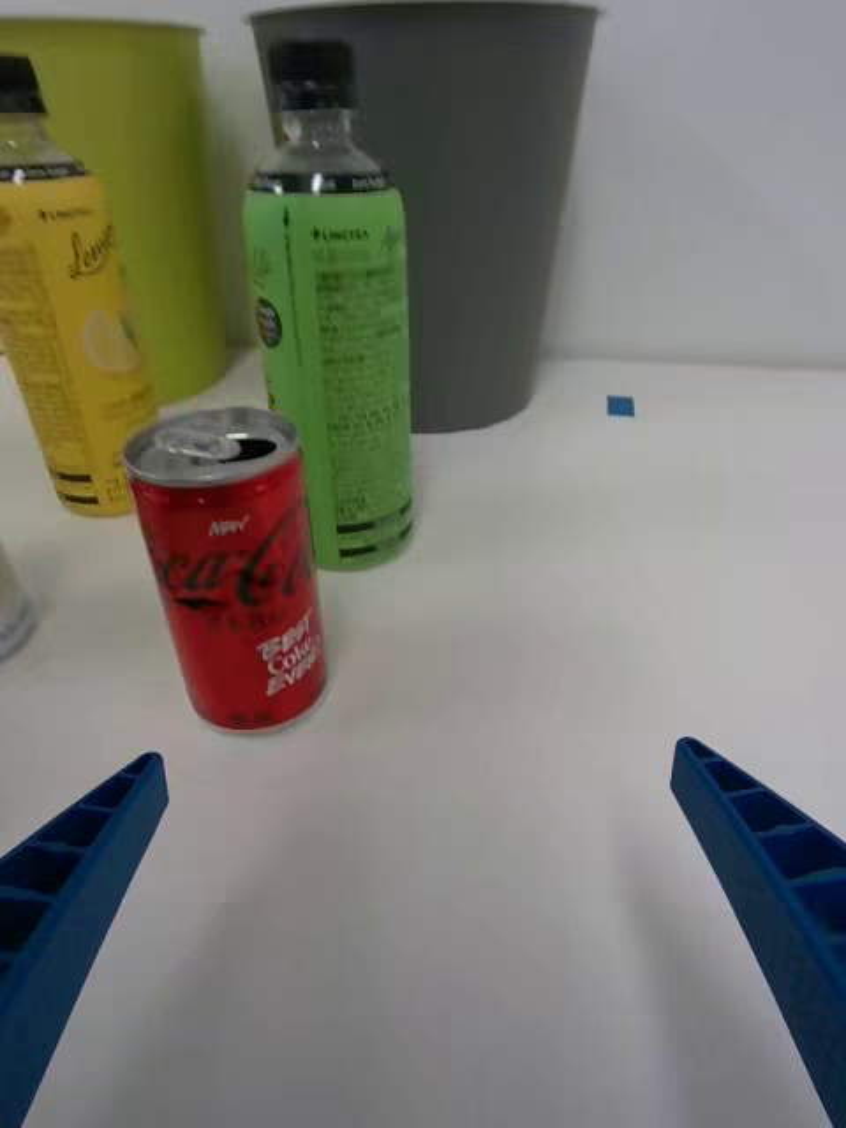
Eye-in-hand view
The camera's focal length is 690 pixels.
Q: Width of the red can at pixel x=231, y=573 please. Report lengths in cm. Tell me briefly.
A: roughly 5 cm
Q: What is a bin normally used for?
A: A bin is normally used for holding trash or other items.
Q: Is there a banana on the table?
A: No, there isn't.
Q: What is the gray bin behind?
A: The gray bin is behind the green bottle.
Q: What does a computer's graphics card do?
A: It processes and renders images for display on a screen.
Q: Estimate depth: the red can at pixel x=231, y=573. Report lengths in cm. Tell me briefly.
A: Depth: 21 cm.
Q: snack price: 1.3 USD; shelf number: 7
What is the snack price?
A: 1.3 USD
